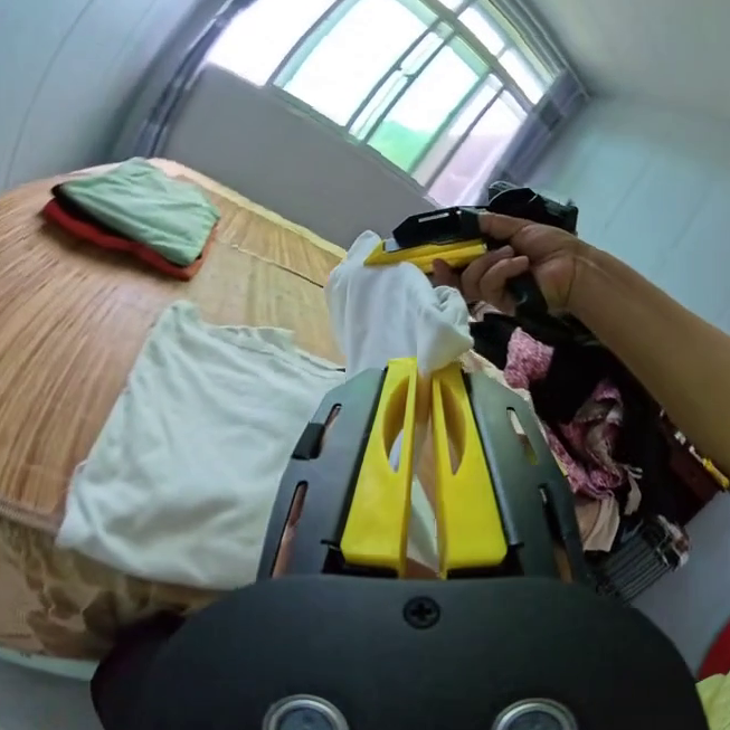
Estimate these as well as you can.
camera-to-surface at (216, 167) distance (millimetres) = 1692
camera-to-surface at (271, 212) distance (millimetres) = 1398
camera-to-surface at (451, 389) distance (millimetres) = 104
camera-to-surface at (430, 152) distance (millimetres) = 2125
